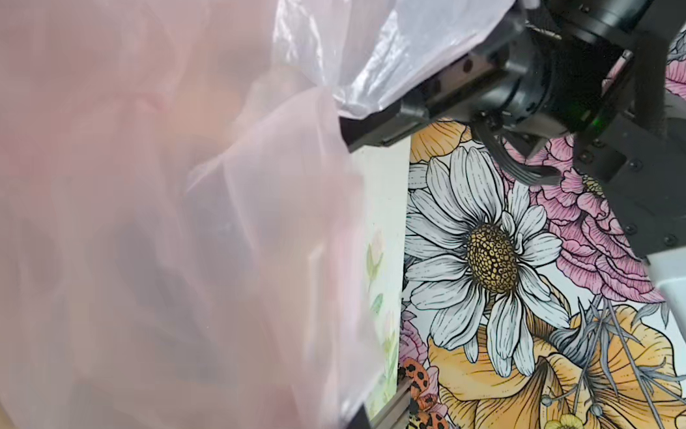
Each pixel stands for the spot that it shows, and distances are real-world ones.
Input: Length of the straight line joining point 479,249 and point 453,245? Tell me briefly.
Output: They're about 0.044 meters apart.
Input: Length of the straight line joining point 523,115 and point 572,377? Tell me briefly.
Output: They're about 0.608 meters apart.
Input: Length of the straight line joining point 586,305 and point 470,282? Tell me briefly.
Output: They're about 0.170 meters apart.
Input: As seen in the photo, which lies farther from the camera: point 479,249 or point 523,115? Tell me briefly.
Output: The more distant is point 479,249.
Input: quick q: point 630,35 under 0.5 meters from the cam?
Output: Yes.
Input: Quick one: depth of point 586,305? Tell me briefly.
Output: It's roughly 0.709 meters from the lens.
Input: Distance of point 572,377 from the lens? Tell me briefly.
Output: Roughly 0.723 meters.
